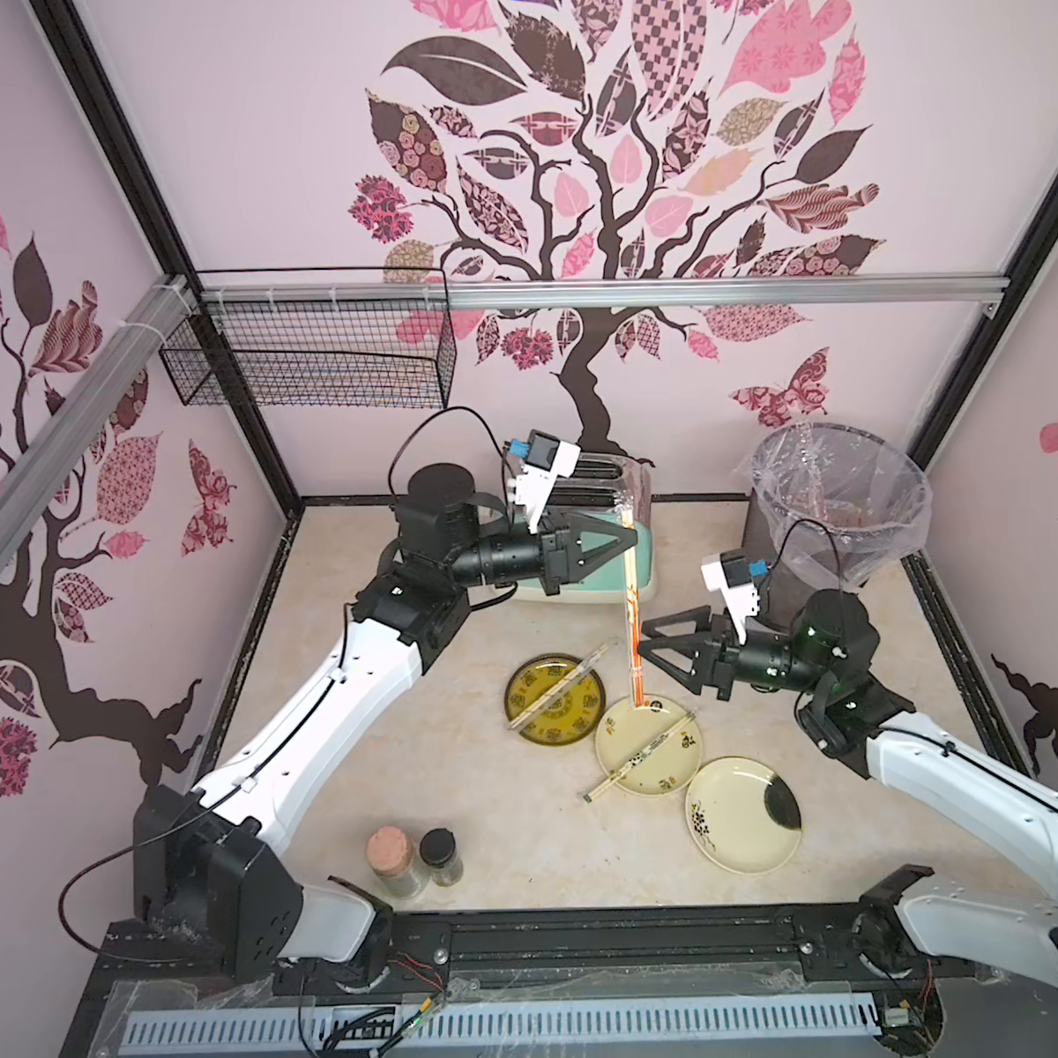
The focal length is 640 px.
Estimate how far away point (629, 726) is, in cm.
92.2
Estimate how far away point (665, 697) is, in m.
0.957
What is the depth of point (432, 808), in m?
0.874
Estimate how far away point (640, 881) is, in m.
0.808
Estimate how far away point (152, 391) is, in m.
0.857
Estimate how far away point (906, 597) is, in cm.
110.0
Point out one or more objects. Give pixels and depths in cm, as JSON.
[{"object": "black lid spice jar", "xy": [438, 845], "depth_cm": 73.9}, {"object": "cream plate with calligraphy", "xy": [637, 724], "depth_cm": 92.6}, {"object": "pink lid spice jar", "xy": [391, 851], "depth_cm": 72.6}, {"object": "yellow patterned plate", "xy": [575, 711], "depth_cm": 95.3}, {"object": "cream plate with green patch", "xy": [742, 815], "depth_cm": 85.9}, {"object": "white slotted cable duct", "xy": [764, 1015], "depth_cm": 72.1}]
